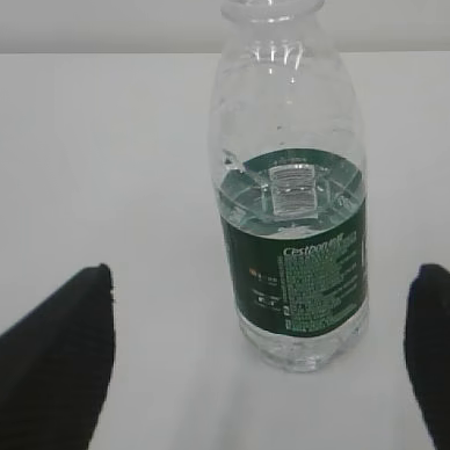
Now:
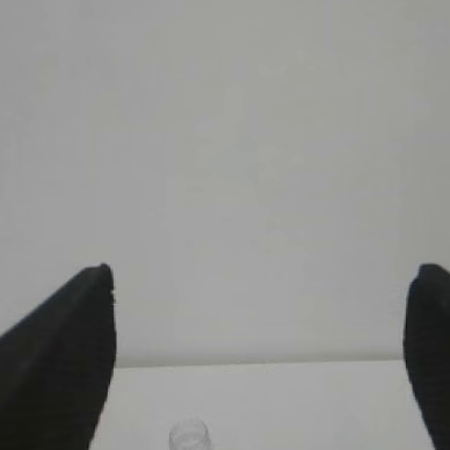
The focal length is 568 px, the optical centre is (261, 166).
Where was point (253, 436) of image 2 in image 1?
[379, 134]
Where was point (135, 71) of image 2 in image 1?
out of view
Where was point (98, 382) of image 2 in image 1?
on the gripper
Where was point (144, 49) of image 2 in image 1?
out of view
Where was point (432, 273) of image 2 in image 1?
on the gripper
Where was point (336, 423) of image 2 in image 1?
out of view
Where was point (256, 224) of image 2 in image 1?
out of view
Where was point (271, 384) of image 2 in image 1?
[407, 79]
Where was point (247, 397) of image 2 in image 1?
[369, 91]
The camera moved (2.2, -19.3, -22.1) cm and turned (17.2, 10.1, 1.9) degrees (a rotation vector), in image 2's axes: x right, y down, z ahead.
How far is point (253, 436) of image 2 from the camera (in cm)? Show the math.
In image 1: (379, 134)
Lens distortion: small
Corrected for the turn = (379, 134) rotated by (-17.2, -10.1, -1.9) degrees = (280, 304)
Shift in y = 304 - 436 = -132 px
Pixels from centre = 304 - 166 = 138 px
Depth = (focal length * move down - pixels from centre * move ahead) / shift = (568 * (-19.3) - 138 * (-22.1)) / (-132) = (-10962.4 - (-3049.8)) / (-132) = -7912.6 / (-132) = 59.9 cm
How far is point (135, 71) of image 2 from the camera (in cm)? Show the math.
In image 1: out of view, so can't triangulate
Depth by eye ≈ 58.5 cm
